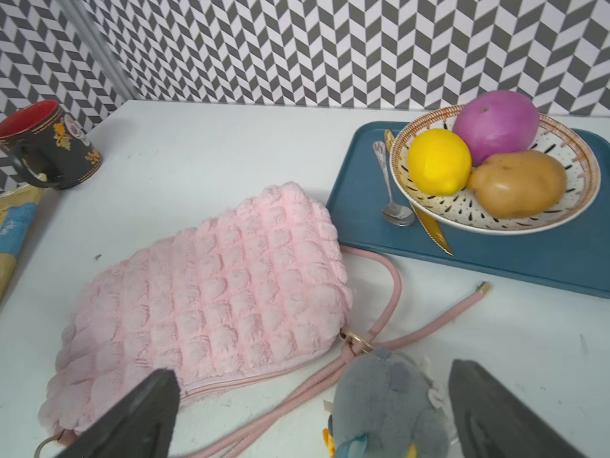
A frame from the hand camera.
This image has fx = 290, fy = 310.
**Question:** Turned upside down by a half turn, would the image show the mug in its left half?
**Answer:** no

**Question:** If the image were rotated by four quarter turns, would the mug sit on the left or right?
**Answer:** left

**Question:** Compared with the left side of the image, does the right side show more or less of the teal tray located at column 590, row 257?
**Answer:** more

